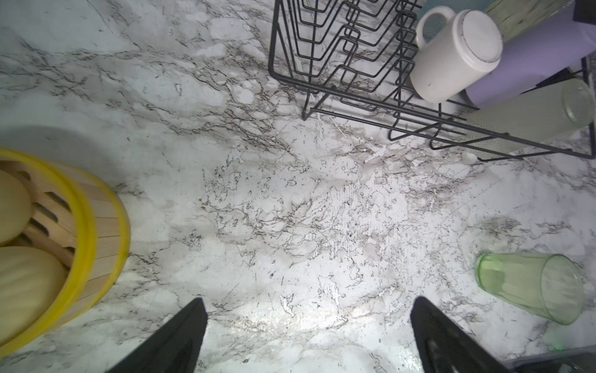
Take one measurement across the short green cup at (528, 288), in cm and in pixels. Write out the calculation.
Physical size ≈ 7.7 cm
Edge pixels: (520, 308), (543, 253)
Size in pixels = √((543 - 520)² + (308 - 253)²) = 60 px
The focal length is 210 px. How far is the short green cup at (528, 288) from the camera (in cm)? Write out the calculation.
Depth = focal length · physical size / size in pixels = 210 · 7.7 / 60 = 26.9 cm
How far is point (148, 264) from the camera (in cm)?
24.0
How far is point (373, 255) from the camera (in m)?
0.308
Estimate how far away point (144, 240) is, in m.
0.242
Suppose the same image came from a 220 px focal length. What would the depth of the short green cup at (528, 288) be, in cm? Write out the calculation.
Depth = focal length · physical size / size in pixels = 220 · 7.7 / 60 = 28.2 cm
